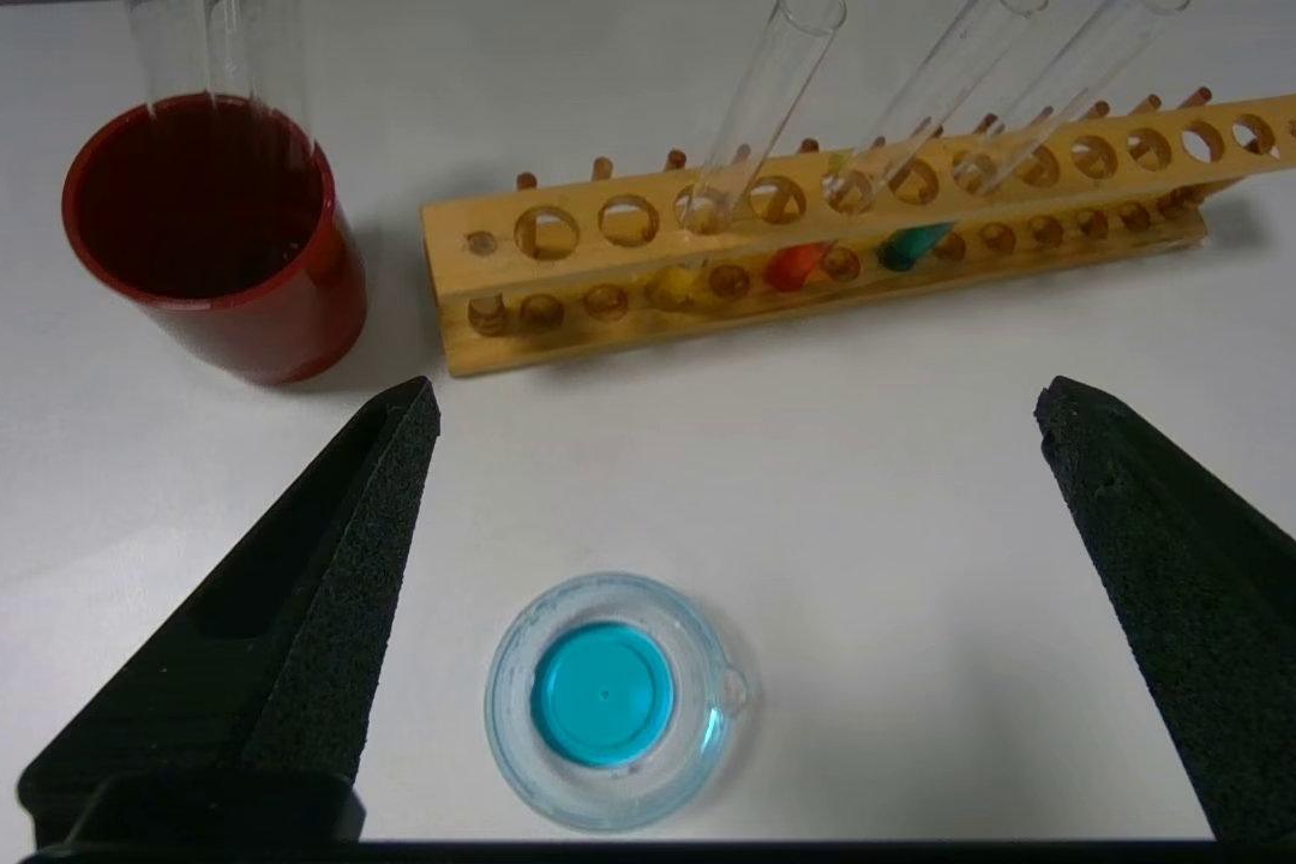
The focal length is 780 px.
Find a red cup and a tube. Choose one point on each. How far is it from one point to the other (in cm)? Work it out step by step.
Red cup: pixel (208, 229), depth ~ 29.9 cm
Tube: pixel (880, 157), depth ~ 28.2 cm
Offset across the image ~ 25.8 cm
Depth offset = 29.9 - 28.2 = 1.7 cm
Straight-line distance = sqrt(offset across the image**2 + depth offset**2) = sqrt(25.8**2 + 1.7**2) = 25.9 cm
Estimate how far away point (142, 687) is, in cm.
6.8
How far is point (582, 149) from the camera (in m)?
0.39
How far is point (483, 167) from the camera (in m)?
0.37
